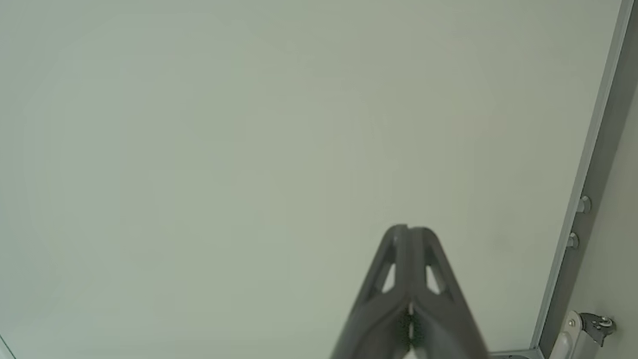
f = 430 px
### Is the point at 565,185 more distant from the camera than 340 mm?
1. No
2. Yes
2.

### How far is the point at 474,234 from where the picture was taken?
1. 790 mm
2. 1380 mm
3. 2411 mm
1.

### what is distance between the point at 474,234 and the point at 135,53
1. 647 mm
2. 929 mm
1.

